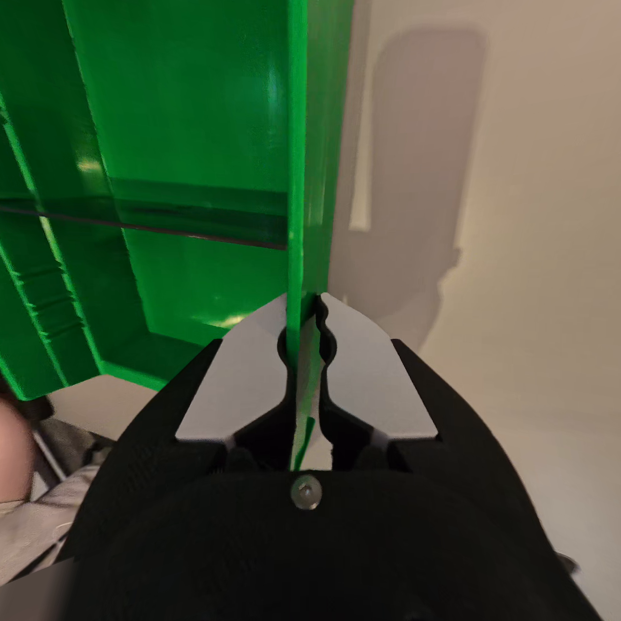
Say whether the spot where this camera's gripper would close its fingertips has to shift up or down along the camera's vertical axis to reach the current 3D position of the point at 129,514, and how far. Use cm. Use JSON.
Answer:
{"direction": "down", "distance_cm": 4.6}

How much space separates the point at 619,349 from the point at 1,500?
0.80 meters

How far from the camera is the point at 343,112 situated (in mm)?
134

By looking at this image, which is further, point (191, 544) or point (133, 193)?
point (133, 193)

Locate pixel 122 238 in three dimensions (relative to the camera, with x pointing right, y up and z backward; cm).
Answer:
(-15.5, 6.0, -21.4)

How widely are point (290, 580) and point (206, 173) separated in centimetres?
19.7

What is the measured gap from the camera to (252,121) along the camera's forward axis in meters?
0.15

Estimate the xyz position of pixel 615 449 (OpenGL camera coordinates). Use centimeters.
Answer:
(20.0, -9.1, -17.0)

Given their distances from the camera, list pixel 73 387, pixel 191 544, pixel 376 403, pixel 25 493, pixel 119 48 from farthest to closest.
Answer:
pixel 25 493
pixel 73 387
pixel 119 48
pixel 376 403
pixel 191 544

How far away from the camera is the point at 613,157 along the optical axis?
117mm

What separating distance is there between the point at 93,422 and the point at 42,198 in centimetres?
38.9

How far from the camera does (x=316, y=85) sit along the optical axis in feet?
0.27

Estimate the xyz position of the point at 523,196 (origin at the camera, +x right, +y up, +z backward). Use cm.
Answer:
(10.8, 5.8, -13.2)

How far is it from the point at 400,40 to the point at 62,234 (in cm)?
23.5

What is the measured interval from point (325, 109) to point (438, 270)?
0.357 feet

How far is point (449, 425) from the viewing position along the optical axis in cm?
6.7

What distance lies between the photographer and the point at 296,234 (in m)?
0.09

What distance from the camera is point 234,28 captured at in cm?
13.6

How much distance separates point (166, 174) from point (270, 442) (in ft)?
0.63

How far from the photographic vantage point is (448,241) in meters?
0.15

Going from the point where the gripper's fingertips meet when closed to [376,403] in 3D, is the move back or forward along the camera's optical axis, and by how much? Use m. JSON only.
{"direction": "back", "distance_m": 0.073}

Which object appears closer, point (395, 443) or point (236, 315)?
point (395, 443)

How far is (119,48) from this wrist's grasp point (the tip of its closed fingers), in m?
0.19

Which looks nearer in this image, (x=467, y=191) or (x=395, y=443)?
(x=395, y=443)

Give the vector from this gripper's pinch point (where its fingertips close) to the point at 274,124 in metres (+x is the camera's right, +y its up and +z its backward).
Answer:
(-0.019, 0.099, -0.003)

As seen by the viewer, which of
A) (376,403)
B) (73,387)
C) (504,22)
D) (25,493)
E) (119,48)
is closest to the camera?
(376,403)

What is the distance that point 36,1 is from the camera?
14.7 centimetres
